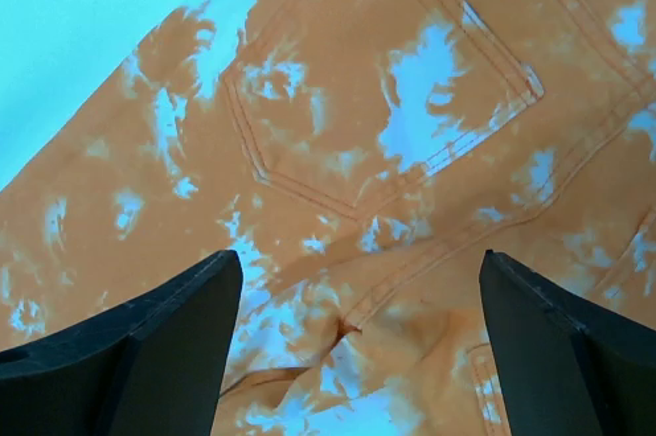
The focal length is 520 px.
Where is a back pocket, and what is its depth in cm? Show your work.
Position in the image: (376, 79)
Opposite edges: (289, 2), (435, 172)
Size in pixels = √((435 - 289)² + (172 - 2)²) = 224 px
Actual size ≈ 12.5 cm
Distance = focal length × actual size / size in pixels = 520 × 12.5 / 224 = 29.0 cm
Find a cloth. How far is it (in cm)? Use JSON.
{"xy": [437, 70], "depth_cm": 26.3}
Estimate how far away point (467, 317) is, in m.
0.27
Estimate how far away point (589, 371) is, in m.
0.08
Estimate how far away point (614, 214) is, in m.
0.24
